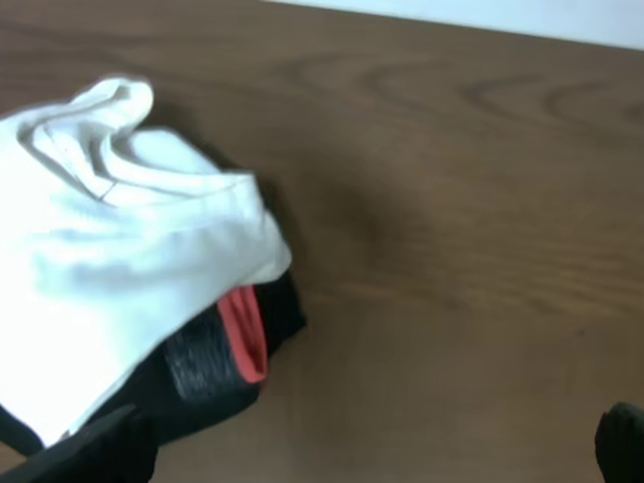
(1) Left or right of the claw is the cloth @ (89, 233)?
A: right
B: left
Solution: B
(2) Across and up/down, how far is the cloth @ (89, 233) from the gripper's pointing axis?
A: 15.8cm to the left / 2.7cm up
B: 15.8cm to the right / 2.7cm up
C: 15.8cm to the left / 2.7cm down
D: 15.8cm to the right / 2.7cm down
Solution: C
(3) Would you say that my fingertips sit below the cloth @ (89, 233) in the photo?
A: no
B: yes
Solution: B
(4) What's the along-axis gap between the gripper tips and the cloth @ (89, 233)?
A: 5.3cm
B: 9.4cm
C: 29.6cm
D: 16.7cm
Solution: D
